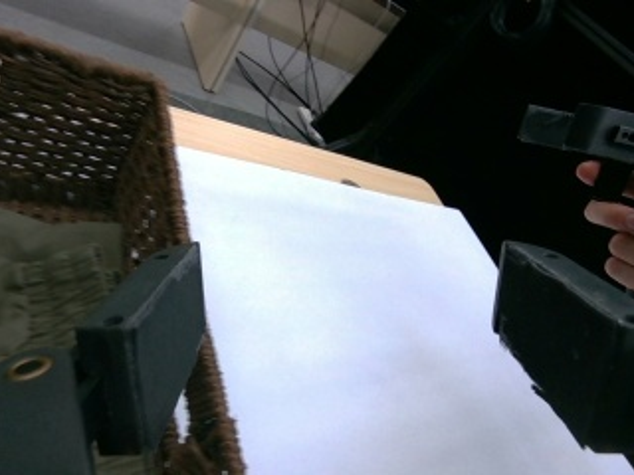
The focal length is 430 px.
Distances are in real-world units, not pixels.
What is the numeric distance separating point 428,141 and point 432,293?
109.3 cm

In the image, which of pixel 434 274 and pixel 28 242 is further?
pixel 434 274

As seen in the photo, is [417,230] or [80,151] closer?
[80,151]

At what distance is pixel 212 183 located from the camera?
0.456 metres

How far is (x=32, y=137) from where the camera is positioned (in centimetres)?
29.4

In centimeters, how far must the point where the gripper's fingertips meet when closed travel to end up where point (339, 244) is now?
40.6

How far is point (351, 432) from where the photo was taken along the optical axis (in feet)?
1.180

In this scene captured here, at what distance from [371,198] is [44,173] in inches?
16.73

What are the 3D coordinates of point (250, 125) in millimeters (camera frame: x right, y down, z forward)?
(-287, -485, 1865)

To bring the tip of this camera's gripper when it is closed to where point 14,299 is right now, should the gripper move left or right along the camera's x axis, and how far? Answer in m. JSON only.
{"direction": "left", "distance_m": 0.183}

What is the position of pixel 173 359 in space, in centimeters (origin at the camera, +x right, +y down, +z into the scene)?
(-2.6, 2.2, 7.7)

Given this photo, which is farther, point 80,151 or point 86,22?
point 86,22

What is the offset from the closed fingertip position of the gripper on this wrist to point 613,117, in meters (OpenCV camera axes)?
(0.142, -0.069, 0.104)

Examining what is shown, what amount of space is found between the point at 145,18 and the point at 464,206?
1630mm

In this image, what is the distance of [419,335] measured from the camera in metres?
0.497

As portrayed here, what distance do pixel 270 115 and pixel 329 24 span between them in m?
0.504

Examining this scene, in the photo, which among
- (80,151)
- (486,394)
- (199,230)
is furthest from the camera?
(486,394)

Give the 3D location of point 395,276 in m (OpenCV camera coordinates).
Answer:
(0.099, 0.049, 0.544)

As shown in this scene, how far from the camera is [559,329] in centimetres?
8.0

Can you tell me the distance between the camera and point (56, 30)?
151.9 centimetres

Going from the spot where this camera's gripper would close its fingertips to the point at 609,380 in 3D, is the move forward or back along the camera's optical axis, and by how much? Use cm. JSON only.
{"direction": "back", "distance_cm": 4.5}

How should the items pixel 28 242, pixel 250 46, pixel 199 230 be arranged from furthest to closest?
pixel 250 46, pixel 199 230, pixel 28 242

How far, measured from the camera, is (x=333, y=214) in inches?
21.74

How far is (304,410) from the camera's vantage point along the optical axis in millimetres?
346

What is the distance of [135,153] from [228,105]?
1.664m

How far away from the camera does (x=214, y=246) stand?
0.402 metres

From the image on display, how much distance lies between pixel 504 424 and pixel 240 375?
0.328m
